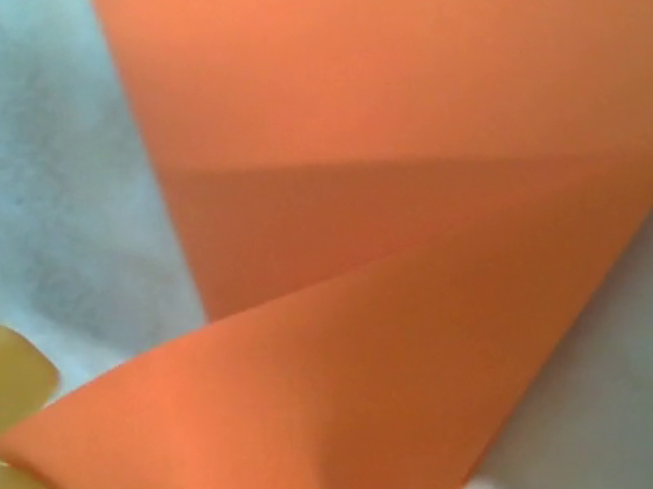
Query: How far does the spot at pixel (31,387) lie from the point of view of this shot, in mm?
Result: 116 mm.
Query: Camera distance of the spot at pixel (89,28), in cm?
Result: 13.8 cm.
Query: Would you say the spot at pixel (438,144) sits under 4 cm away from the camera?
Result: No.
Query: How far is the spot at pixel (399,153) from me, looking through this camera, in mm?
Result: 91 mm.
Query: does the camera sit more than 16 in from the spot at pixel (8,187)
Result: No.
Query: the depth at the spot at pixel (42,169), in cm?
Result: 17.2 cm.
